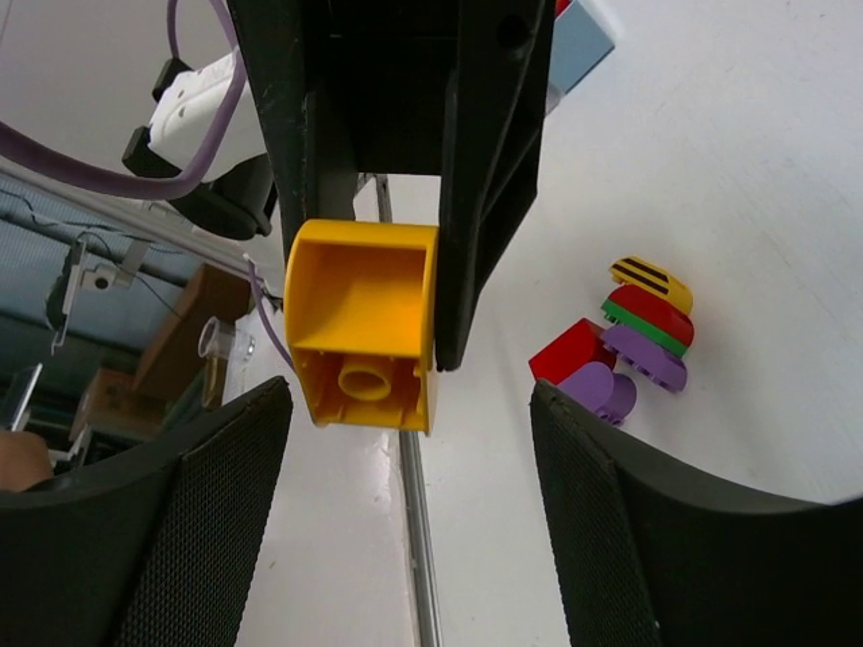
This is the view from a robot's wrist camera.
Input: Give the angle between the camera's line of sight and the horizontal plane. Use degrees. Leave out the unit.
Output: 34
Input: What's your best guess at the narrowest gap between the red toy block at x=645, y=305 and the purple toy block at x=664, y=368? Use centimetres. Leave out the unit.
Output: 0.9
